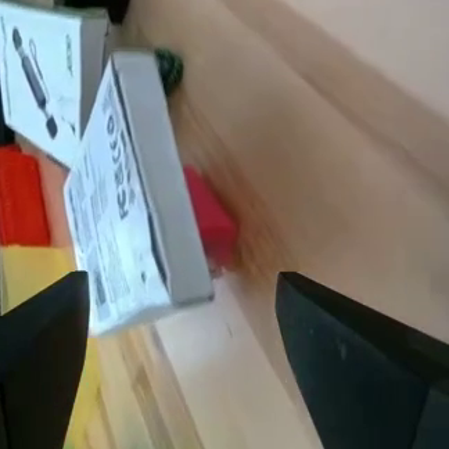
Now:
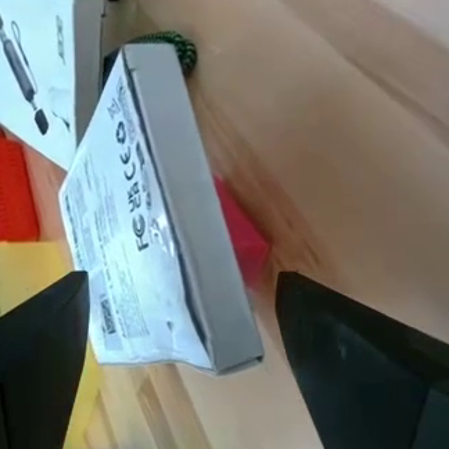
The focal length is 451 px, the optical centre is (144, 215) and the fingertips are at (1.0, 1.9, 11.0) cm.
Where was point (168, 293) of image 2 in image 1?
[141, 246]
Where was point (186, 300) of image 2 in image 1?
[152, 248]
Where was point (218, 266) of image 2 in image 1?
[179, 225]
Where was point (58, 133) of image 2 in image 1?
[65, 136]
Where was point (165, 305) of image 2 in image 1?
[139, 259]
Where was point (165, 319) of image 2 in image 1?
[140, 271]
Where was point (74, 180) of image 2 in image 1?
[75, 173]
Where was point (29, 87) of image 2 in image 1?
[42, 97]
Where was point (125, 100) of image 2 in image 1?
[112, 96]
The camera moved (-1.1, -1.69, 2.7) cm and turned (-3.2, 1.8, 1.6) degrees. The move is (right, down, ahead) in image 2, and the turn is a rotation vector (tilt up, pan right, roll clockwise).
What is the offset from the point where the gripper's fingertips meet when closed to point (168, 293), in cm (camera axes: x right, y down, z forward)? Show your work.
Same point in image 1: (141, 246)
Lens distortion: small
Without the rotation = (141, 246) rotated by (3.2, -1.8, -1.6) degrees = (127, 221)
Shift in y = 221 - 293 = -72 px
Pixels from centre = 221 - 215 = 6 px
Depth = (focal length * move down - pixels from centre * move ahead) / shift = (451 * (-1.69) - 6 * 2.7) / (-72) = (-762.19 - 16.2) / (-72) = -778.39 / (-72) = 10.8 cm
Right of the camera = (x - centre x) * depth / focal length = (168 - 144) * 10.8 / 451 = 0.6 cm
Down from the camera = (y - centre y) * depth / focal length = (293 - 215) * 10.8 / 451 = 1.9 cm
From the fingertips = (right, down, depth) - fingertips = (0.6, 1.9, 10.8) - (1.0, 1.9, 11.0) = (-0.4, 0.0, -0.2) cm
Would the fingertips close on that exact spot? yes
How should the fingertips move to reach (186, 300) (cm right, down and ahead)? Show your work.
Same point in image 1: (152, 248)
Lens distortion: small
Without the rotation = (152, 248) rotated by (3.2, -1.8, -1.6) degrees = (138, 223)
Shift in y = 223 - 300 = -77 px
Pixels from centre = 223 - 215 = 8 px
Depth = (focal length * move down - pixels from centre * move ahead) / shift = (451 * (-1.69) - 8 * 2.7) / (-77) = (-762.19 - 21.6) / (-77) = -783.79 / (-77) = 10.2 cm
Right of the camera = (x - centre x) * depth / focal length = (186 - 144) * 10.2 / 451 = 0.9 cm
Down from the camera = (y - centre y) * depth / focal length = (300 - 215) * 10.2 / 451 = 1.9 cm
From the fingertips = (right, down, depth) - fingertips = (0.9, 1.9, 10.2) - (1.0, 1.9, 11.0) = (-0.1, 0.0, -0.8) cm
Would the fingertips close on that exact spot? yes
